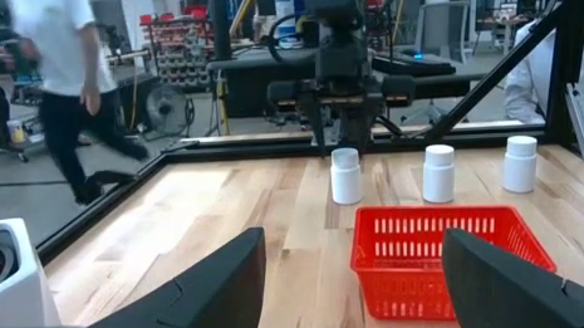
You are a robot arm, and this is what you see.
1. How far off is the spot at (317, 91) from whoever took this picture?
approx. 0.505 m
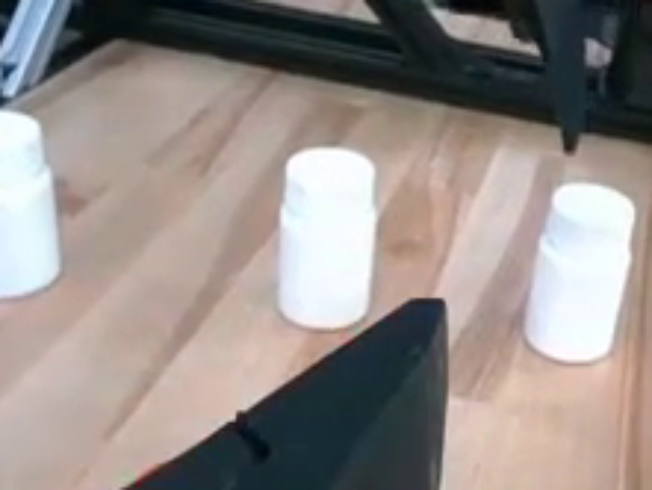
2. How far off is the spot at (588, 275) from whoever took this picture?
approx. 0.387 m
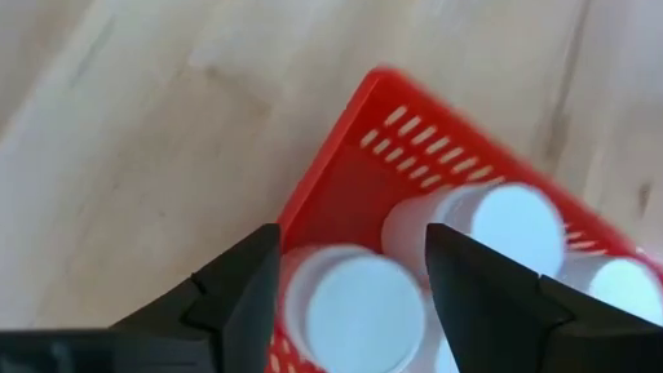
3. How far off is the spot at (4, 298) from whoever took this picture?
approx. 0.156 m
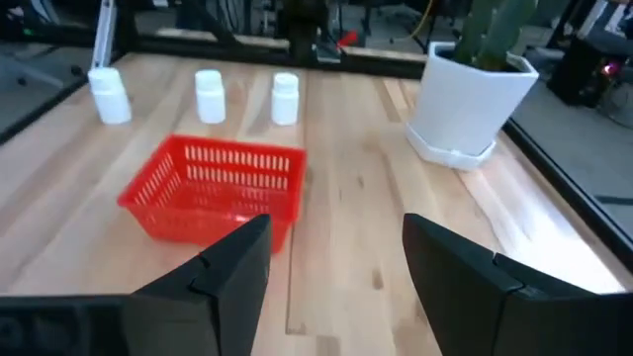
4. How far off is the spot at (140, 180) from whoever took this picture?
approx. 0.296 m
